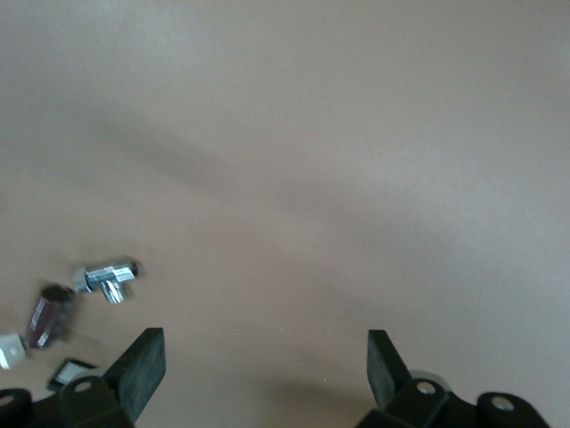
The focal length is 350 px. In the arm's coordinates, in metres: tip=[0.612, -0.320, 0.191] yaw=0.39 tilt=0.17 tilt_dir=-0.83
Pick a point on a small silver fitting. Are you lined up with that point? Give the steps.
Small silver fitting: pixel (108, 279)
Spot straight below the gripper: (266, 232)
Error right in the picture ≈ -0.160 m
Error up in the picture ≈ -0.040 m
Picture right, in the arm's axes = (cos(yaw), sin(yaw)) = (cos(0.39), sin(0.39)) = (0.925, 0.380)
Picture up, in the arm's axes = (-sin(yaw), cos(yaw)) = (-0.380, 0.925)
Move = error right × picture right + error up × picture up = -0.160 × (0.925, 0.380) + (-0.040) × (-0.380, 0.925) = (-0.133, -0.098) m
New position = tip + move = (0.612, -0.320) + (-0.133, -0.098) = (0.479, -0.418) m
Length of the move = √((-0.133)² + (-0.098)²) = 0.165 m
Lined up (within 0.02 m)? 0.165 ≥ 0.02, so no
